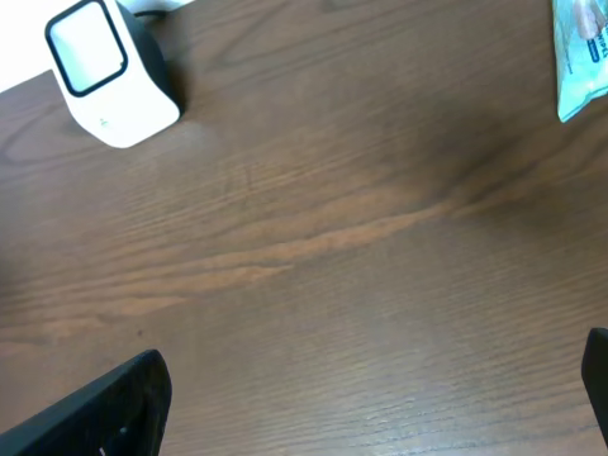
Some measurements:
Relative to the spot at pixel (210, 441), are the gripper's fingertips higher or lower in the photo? The gripper's fingertips are higher in the photo.
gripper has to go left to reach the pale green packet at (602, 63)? No.
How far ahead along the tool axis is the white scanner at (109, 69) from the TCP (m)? I'd say 0.331 metres.
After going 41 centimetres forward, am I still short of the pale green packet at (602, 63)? No.
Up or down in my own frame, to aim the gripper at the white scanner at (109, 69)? It's up.
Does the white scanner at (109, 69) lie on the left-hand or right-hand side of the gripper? Left, I think.
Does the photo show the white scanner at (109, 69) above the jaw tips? Yes.
